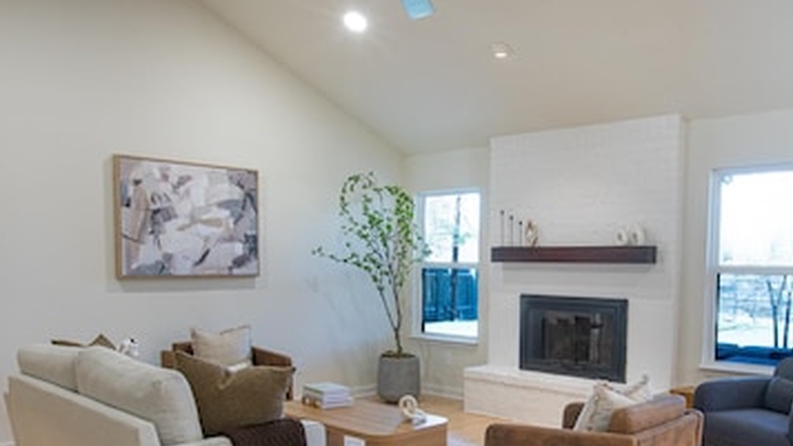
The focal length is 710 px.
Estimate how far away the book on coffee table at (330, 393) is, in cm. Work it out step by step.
Edges: (301, 395), (353, 395)
Real size ≈ 33.0 cm
Apparent size = 353 - 301 = 52 px
Depth = focal length · real size / apparent size = 710 · 33.0 / 52 = 450.6 cm
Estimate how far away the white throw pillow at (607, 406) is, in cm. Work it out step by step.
Edges: (572, 428), (647, 375)
Real size ≈ 40.6 cm
Apparent size = √((647 - 572)² + (428 - 375)²) = 92 px
Depth = focal length · real size / apparent size = 710 · 40.6 / 92 = 313.3 cm
